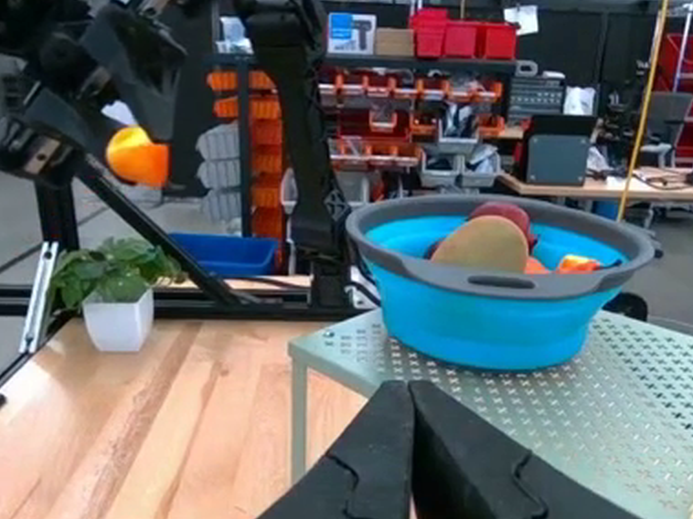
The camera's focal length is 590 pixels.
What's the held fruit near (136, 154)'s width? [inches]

roughly 1.4 in

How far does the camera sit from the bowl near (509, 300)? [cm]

Estimated at 31.8 cm.

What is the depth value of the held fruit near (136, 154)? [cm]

About 32.5 cm from the camera.

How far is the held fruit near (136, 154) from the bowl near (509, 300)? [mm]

roughly 218 mm

